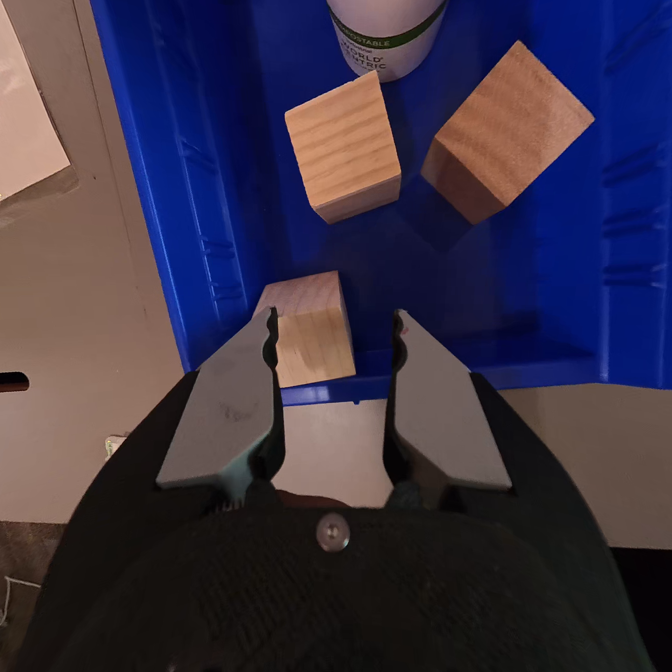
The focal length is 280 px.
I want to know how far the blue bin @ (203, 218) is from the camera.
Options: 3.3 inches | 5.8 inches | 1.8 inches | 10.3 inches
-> 5.8 inches
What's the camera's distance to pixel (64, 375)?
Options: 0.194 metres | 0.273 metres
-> 0.273 metres
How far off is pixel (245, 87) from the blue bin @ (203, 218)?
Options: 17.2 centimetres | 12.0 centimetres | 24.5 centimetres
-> 12.0 centimetres
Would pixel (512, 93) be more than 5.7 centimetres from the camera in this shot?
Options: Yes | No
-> Yes
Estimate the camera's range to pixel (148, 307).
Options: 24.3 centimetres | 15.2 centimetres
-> 24.3 centimetres
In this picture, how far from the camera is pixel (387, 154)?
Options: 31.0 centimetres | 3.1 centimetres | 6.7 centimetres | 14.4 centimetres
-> 14.4 centimetres
